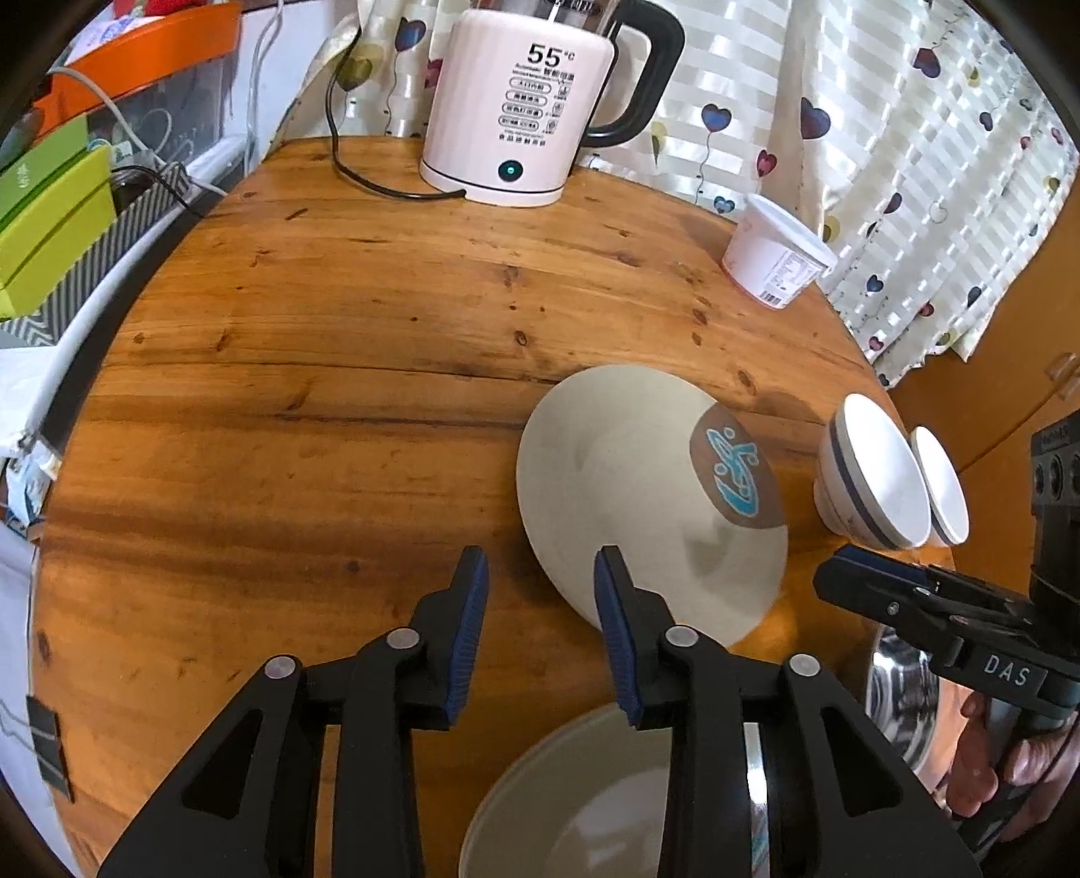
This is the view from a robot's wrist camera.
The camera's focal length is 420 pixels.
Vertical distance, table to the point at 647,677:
3.6 inches
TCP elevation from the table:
1.5 inches
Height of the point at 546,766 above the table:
0.9 inches
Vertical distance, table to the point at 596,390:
0.7 inches
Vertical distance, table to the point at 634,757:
0.9 inches
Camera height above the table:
6.4 inches
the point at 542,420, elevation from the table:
0.7 inches
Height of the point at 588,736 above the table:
1.0 inches
